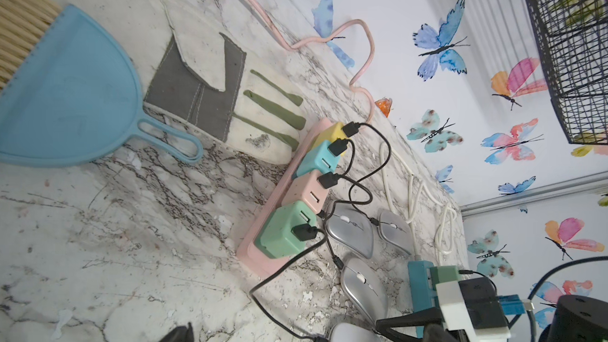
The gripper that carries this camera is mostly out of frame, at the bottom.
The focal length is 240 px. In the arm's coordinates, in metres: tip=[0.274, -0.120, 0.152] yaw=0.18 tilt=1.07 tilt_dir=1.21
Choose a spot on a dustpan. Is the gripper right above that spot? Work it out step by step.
Dustpan: pixel (67, 110)
Where the gripper would land: (183, 319)
Error right in the picture ≈ -0.103 m
Error up in the picture ≈ 0.130 m
Picture right, in the arm's axes = (cos(yaw), sin(yaw)) = (cos(0.18), sin(0.18)) = (0.984, 0.179)
Picture up, in the arm's axes = (-sin(yaw), cos(yaw)) = (-0.179, 0.984)
Move = error right · picture right + error up · picture up = -0.103 · (0.984, 0.179) + 0.130 · (-0.179, 0.984) = (-0.125, 0.109) m
Goal = tip + move = (0.274, -0.120) + (-0.125, 0.109) = (0.149, -0.011) m
Distance to move = √((-0.125)² + 0.109²) = 0.166 m
Lined up (within 0.02 m)? 0.166 ≥ 0.02, so no
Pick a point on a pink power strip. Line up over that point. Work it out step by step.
Pink power strip: pixel (261, 264)
Where the gripper would land: (183, 319)
Error right in the picture ≈ 0.052 m
Error up in the picture ≈ 0.041 m
Picture right, in the arm's axes = (cos(yaw), sin(yaw)) = (cos(0.18), sin(0.18)) = (0.984, 0.179)
Picture up, in the arm's axes = (-sin(yaw), cos(yaw)) = (-0.179, 0.984)
Move = error right · picture right + error up · picture up = 0.052 · (0.984, 0.179) + 0.041 · (-0.179, 0.984) = (0.044, 0.050) m
Goal = tip + move = (0.274, -0.120) + (0.044, 0.050) = (0.318, -0.070) m
Distance to move = √(0.044² + 0.050²) = 0.067 m
Lined up already (within 0.02 m)? 0.067 ≥ 0.02, so no
